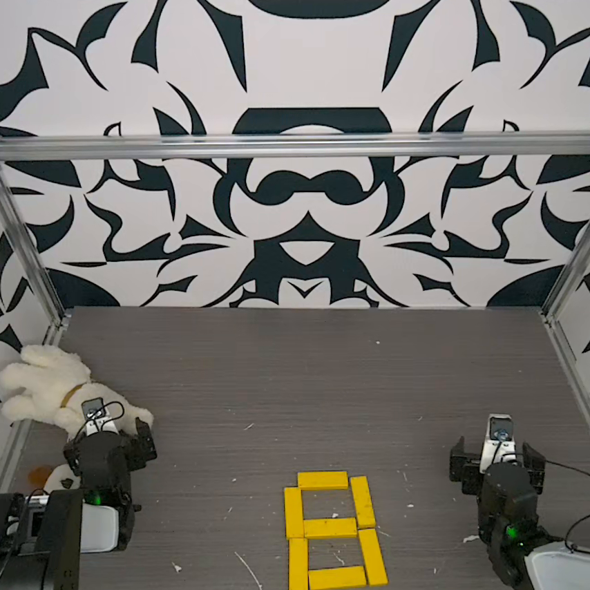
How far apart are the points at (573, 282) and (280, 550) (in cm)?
87.7
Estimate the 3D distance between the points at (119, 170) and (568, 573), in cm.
96.3
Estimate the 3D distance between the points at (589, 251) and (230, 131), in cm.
78.6
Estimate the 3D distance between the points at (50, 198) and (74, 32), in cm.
32.1
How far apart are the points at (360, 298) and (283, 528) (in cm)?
59.6
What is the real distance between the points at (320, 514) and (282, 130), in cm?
69.0
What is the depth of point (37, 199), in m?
1.041
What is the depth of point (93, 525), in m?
0.618
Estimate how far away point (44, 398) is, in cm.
97.7
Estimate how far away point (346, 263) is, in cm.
117.2
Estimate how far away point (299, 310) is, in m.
1.247
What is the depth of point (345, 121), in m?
0.930
